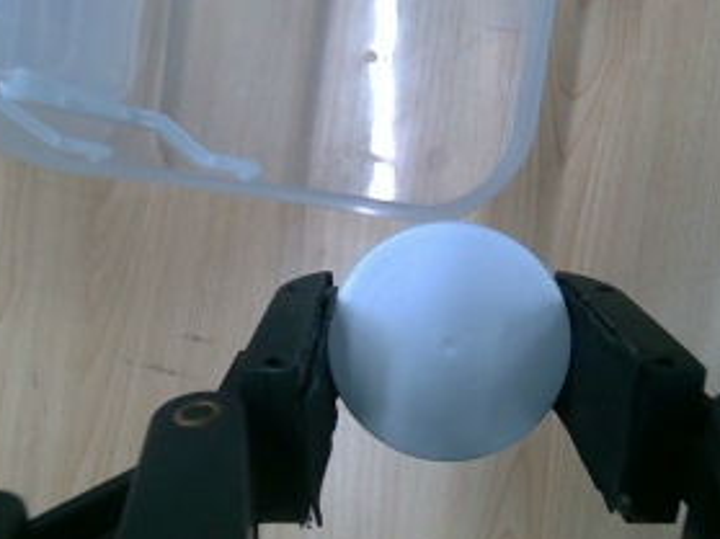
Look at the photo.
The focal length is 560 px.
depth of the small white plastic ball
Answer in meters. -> 0.090m.
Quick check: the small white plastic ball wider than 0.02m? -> Yes.
